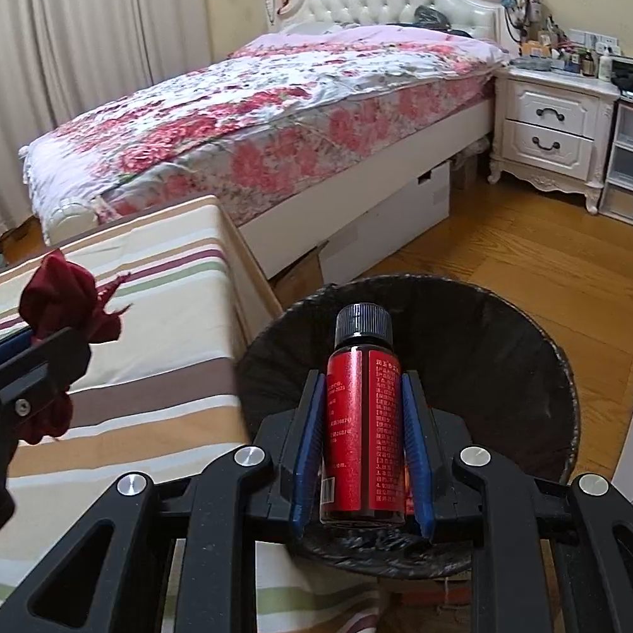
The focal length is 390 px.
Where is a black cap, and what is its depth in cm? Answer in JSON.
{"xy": [364, 324], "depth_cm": 12.6}
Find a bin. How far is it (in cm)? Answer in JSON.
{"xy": [496, 347], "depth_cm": 34.3}
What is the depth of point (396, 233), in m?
1.335
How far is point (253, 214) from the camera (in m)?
0.811
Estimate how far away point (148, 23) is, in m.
2.102
